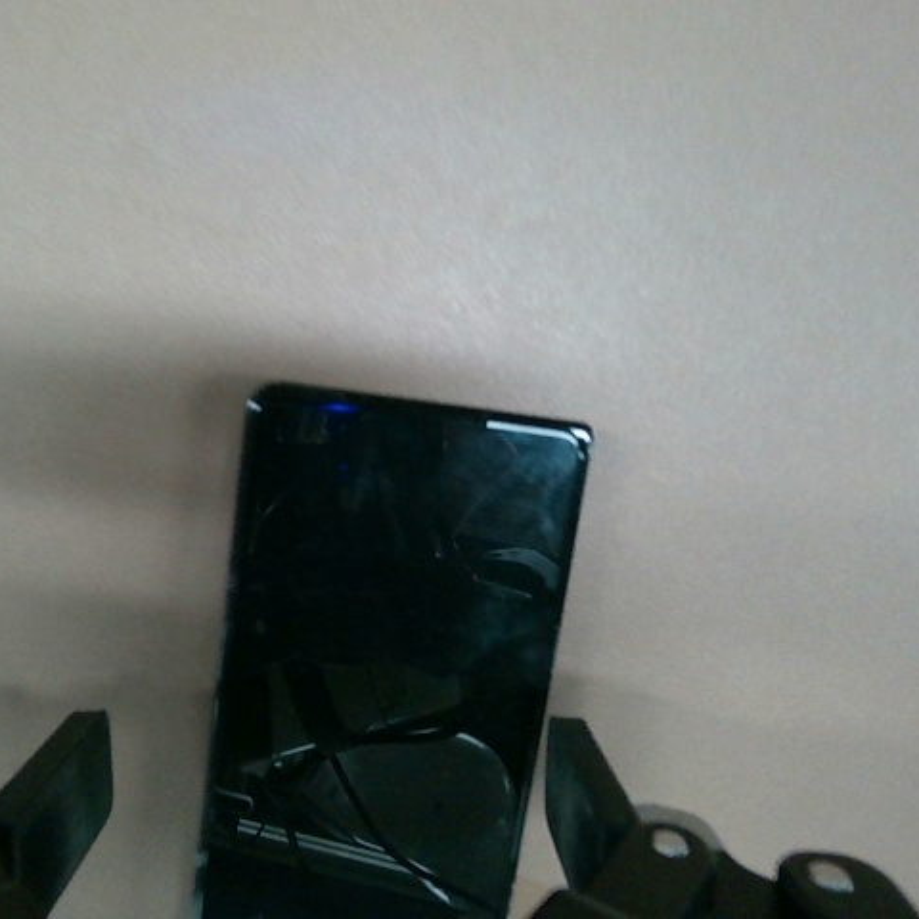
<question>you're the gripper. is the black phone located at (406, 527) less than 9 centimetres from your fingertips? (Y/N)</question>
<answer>Y</answer>
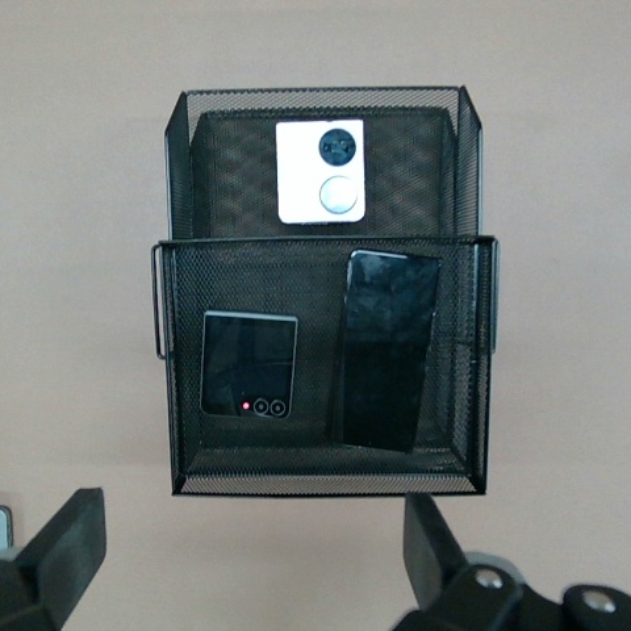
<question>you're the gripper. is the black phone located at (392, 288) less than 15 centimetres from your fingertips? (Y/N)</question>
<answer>N</answer>
